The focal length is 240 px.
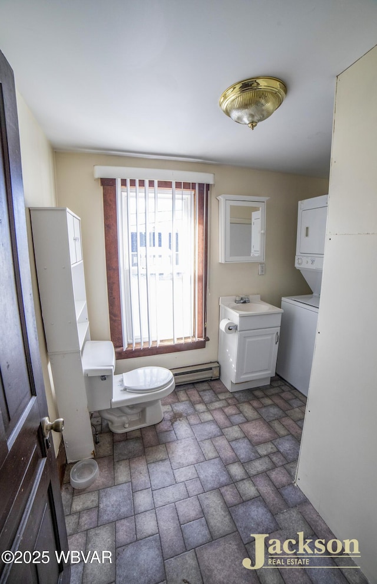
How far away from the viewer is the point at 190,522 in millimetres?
1309

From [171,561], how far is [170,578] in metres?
0.06

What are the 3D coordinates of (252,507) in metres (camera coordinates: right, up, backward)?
(0.37, -1.23, -1.39)

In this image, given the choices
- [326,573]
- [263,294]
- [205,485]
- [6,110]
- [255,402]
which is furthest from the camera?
[263,294]

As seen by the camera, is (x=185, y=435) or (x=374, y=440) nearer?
(x=374, y=440)

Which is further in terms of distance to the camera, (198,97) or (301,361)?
(301,361)

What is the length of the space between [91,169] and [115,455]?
225cm

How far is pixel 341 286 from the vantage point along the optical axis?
114 cm

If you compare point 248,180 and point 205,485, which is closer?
point 205,485

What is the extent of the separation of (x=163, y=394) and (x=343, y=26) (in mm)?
2168

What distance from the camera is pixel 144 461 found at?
1697 mm

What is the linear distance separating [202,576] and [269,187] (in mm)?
2952

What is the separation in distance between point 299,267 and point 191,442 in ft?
6.48

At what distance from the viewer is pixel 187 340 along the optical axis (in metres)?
2.54

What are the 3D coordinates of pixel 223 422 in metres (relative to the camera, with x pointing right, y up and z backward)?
(0.30, -1.11, -2.06)

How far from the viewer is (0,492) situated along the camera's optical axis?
1.73 feet

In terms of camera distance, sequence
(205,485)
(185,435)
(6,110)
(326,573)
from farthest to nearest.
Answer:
(185,435) → (205,485) → (326,573) → (6,110)

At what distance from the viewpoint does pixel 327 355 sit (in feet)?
4.07

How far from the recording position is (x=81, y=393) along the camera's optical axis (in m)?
1.62

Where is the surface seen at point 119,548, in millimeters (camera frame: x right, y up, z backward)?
(-340, -1270, -1195)

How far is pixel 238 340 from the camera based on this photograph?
2287mm

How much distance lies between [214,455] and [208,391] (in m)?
0.77

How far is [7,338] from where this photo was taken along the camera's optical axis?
62 centimetres
